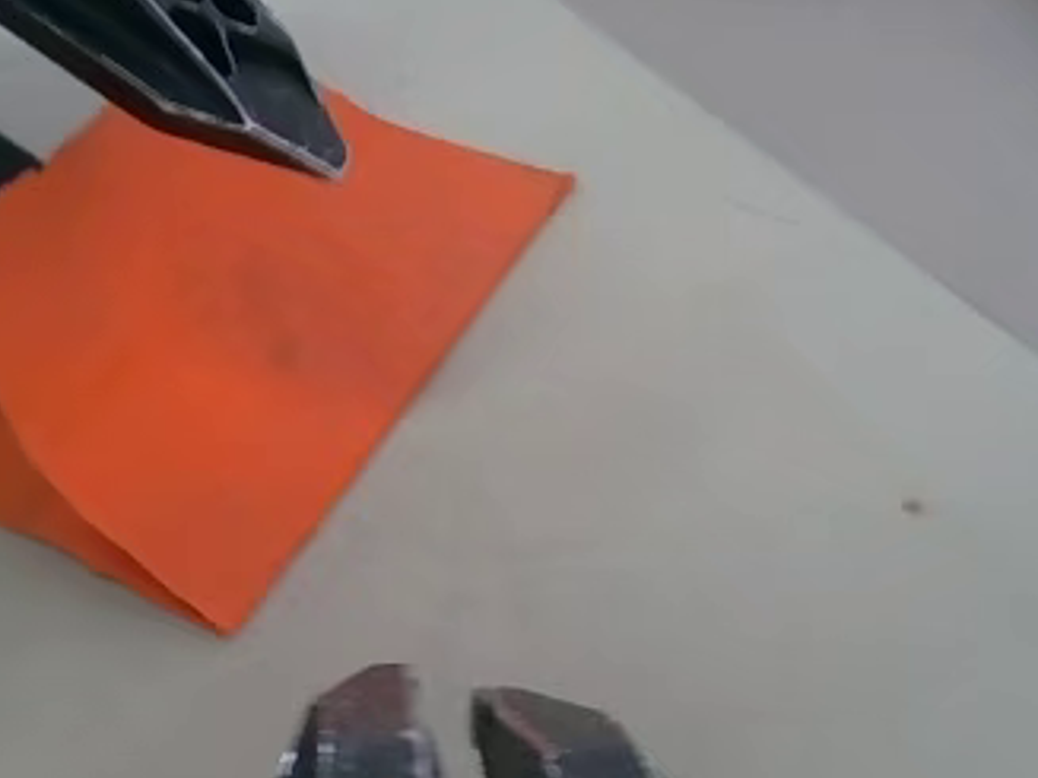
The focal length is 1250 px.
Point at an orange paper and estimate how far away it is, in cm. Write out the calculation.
Location: (195, 325)
Endpoints: (36, 173), (384, 434)
Apparent size = √((384 − 36)² + (434 − 173)²) = 435 px
Physical size ≈ 7.5 cm
Distance = focal length × physical size ÷ apparent size = 1250 × 7.5 ÷ 435 = 21.6 cm
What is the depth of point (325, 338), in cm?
22.8
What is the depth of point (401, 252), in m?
0.248
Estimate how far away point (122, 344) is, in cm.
21.5
